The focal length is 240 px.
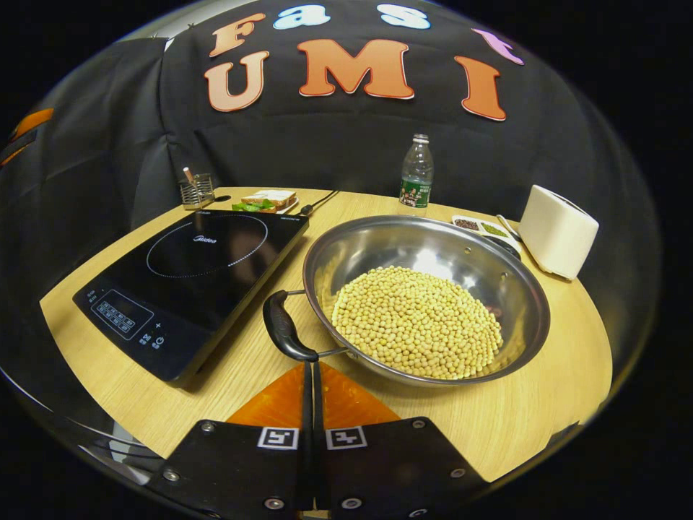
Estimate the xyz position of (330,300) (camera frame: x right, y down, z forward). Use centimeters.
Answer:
(-1.7, 5.1, 25.9)

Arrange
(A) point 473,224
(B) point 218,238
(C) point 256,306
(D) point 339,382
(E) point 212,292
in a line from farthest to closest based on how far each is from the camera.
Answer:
(A) point 473,224 > (B) point 218,238 > (C) point 256,306 > (E) point 212,292 > (D) point 339,382

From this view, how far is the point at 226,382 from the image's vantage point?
0.172 m

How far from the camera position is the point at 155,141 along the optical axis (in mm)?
609

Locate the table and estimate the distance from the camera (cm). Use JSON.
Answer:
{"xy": [250, 361], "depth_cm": 20.0}

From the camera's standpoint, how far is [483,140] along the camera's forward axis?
1.778 ft

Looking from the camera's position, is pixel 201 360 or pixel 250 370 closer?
pixel 201 360

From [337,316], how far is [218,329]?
0.418 feet

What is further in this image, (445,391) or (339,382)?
(445,391)

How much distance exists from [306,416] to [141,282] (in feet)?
0.924

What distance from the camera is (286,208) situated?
51.3 cm

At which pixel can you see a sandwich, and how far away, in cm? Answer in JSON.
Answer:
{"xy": [268, 200], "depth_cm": 47.7}

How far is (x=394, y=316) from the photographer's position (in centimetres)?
25.5

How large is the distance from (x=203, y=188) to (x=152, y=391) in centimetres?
60.7

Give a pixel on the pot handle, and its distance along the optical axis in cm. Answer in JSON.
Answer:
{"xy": [284, 329], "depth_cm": 15.6}

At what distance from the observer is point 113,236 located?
555 millimetres

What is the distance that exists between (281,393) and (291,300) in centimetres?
18.9

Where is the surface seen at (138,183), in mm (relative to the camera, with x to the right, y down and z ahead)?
(-828, -378, 611)

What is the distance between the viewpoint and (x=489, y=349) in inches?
8.07

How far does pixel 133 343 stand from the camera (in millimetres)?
139
